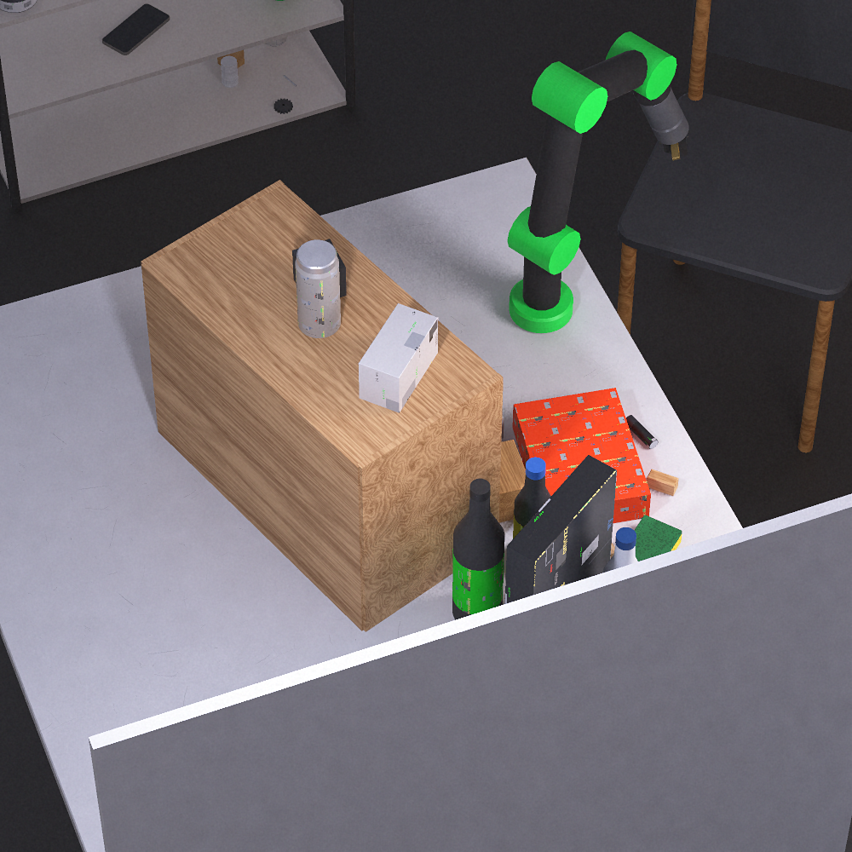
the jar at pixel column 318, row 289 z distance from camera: 447 cm
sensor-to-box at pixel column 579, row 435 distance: 488 cm
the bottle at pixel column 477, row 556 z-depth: 457 cm
